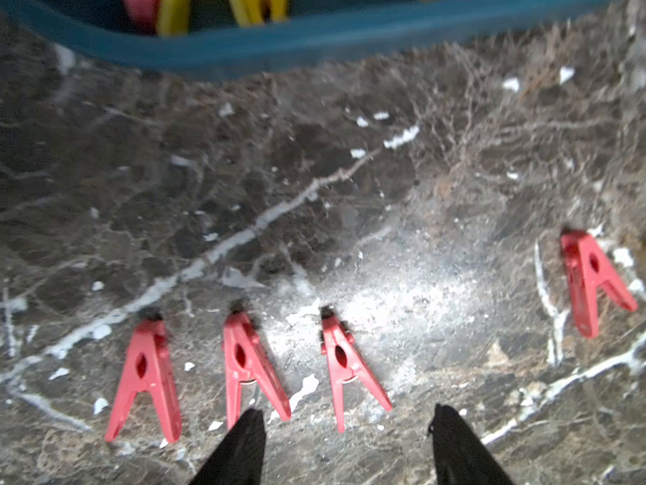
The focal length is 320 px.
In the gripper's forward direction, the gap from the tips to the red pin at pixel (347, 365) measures 5 centimetres.
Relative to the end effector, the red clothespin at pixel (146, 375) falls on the left.
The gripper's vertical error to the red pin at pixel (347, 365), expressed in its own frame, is 3 centimetres down.
